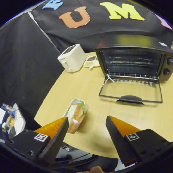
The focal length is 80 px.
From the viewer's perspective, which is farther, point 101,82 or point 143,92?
point 101,82

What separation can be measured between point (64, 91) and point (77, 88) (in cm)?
8.7

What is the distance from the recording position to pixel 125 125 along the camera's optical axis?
0.310ft

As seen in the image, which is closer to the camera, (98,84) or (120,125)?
(120,125)

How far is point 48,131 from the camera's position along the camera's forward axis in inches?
3.21

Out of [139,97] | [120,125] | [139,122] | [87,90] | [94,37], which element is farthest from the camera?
[94,37]

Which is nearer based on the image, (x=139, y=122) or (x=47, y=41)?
(x=139, y=122)

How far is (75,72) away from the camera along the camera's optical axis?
55.7 centimetres

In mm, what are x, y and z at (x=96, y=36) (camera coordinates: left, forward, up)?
(-87, 571, 535)

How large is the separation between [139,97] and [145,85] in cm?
8.1

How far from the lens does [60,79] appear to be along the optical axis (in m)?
0.58

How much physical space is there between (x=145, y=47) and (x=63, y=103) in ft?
1.57

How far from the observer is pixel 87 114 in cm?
30.8

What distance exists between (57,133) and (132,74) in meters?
0.37

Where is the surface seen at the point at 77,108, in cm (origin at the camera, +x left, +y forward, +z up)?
(2.7, 22.4, -7.5)

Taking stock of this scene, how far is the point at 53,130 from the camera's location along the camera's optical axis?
0.285 ft

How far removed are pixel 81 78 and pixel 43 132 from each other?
1.423 ft

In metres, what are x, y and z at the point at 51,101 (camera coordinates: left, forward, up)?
(0.218, 0.442, -0.105)

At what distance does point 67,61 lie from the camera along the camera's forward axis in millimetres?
464

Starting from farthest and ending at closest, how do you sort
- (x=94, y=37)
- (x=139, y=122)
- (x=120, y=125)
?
1. (x=94, y=37)
2. (x=139, y=122)
3. (x=120, y=125)

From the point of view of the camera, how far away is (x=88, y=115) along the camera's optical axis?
0.30m

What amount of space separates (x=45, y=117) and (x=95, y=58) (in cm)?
57.1

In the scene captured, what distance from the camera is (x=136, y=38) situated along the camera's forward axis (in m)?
0.23
